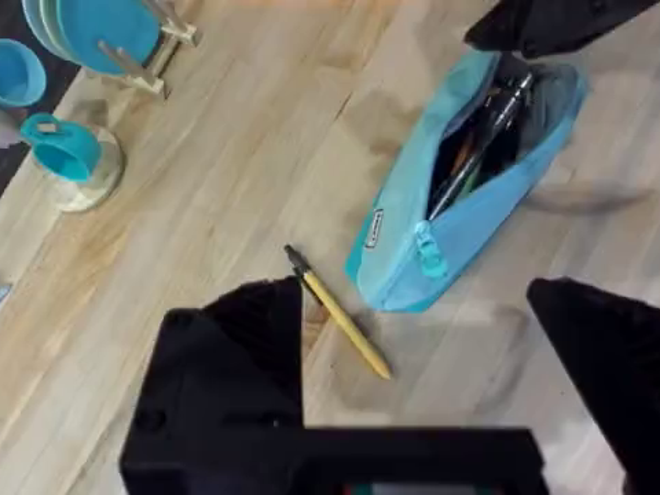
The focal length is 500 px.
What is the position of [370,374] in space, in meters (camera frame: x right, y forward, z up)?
(0.034, 0.422, -0.107)

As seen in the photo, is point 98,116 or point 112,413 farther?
point 98,116

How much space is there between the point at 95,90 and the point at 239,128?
19.4 centimetres

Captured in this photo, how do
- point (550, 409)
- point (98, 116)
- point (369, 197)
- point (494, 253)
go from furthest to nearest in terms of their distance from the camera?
1. point (98, 116)
2. point (369, 197)
3. point (494, 253)
4. point (550, 409)

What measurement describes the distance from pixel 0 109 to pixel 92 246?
0.509ft

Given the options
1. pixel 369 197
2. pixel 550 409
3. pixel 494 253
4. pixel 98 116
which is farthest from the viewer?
pixel 98 116

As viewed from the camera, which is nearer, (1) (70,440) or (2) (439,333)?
(2) (439,333)

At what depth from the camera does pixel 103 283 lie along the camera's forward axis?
50.1 centimetres

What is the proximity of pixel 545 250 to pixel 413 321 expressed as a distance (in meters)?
0.120

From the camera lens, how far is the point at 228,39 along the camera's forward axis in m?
0.535

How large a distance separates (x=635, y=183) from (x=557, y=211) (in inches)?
2.42

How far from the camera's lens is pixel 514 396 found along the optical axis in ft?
1.297

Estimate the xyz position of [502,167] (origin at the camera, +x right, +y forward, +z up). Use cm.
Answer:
(13.7, 40.7, 6.4)

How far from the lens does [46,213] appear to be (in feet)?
1.764

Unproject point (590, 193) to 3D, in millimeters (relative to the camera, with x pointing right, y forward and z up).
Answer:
(211, 419, 44)

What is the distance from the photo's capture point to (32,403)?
1.598 ft

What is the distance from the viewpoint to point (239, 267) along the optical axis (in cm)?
47.2

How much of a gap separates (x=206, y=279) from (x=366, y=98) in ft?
0.760

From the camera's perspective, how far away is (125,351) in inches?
18.80

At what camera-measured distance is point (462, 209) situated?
344 millimetres

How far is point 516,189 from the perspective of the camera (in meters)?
0.359

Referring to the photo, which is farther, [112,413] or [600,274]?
[112,413]

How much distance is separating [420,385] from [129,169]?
366mm
